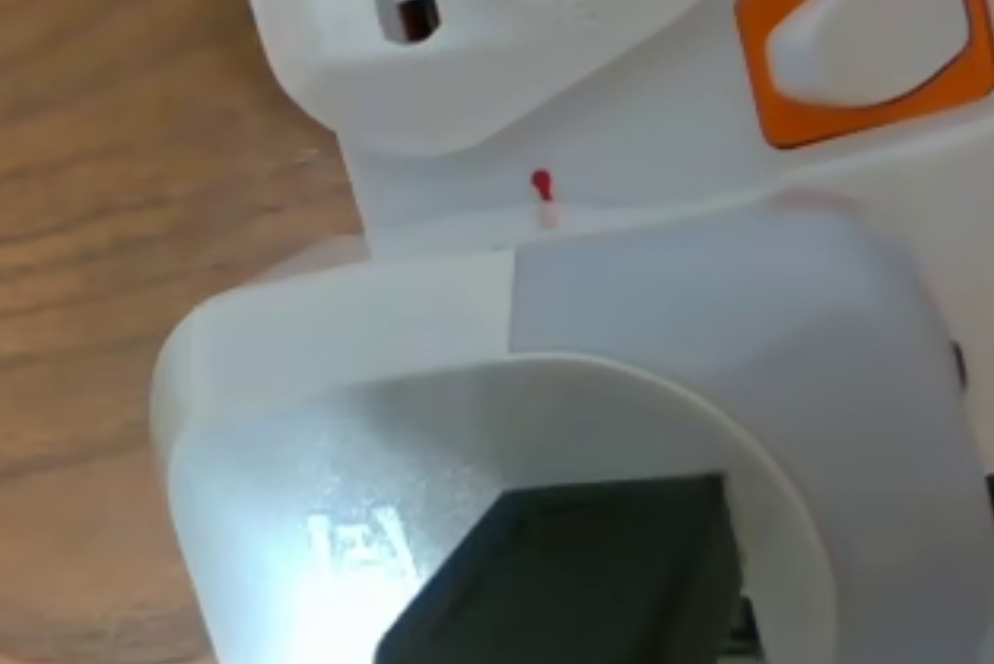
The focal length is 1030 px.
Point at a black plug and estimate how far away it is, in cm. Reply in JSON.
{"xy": [547, 652], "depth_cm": 5.2}
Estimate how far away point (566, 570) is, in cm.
6.1
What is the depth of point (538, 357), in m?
0.074
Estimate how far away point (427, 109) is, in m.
0.104
